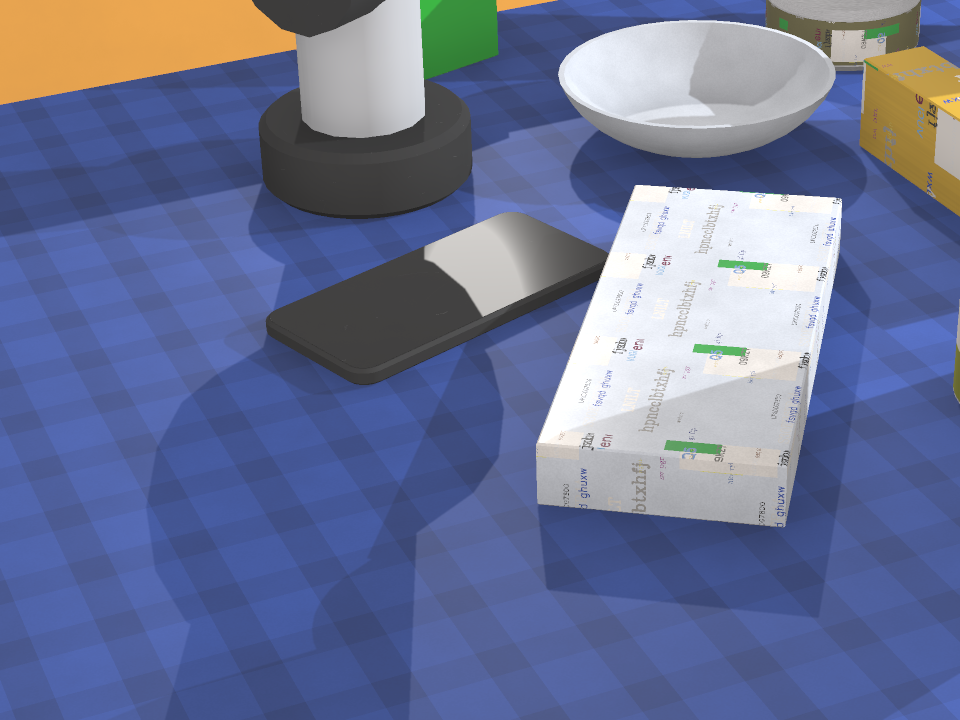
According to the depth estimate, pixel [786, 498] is 882 mm from the camera.
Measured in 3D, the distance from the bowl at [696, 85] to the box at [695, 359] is 332 mm.
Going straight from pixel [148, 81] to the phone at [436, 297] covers 324 mm.
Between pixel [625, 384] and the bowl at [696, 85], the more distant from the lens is the bowl at [696, 85].
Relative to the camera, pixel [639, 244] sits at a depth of 1034 mm.
